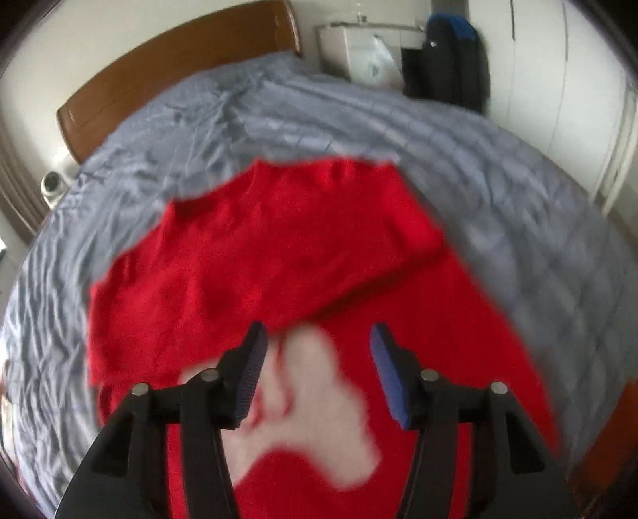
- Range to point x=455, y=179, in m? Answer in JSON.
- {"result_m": 0.248}
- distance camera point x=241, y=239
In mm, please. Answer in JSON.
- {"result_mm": 222}
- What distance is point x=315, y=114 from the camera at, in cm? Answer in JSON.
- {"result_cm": 42.8}
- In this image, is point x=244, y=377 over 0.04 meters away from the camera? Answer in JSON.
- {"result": true}
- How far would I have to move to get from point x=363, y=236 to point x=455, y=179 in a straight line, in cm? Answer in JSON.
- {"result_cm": 15.6}
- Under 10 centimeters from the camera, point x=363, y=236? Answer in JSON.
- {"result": false}
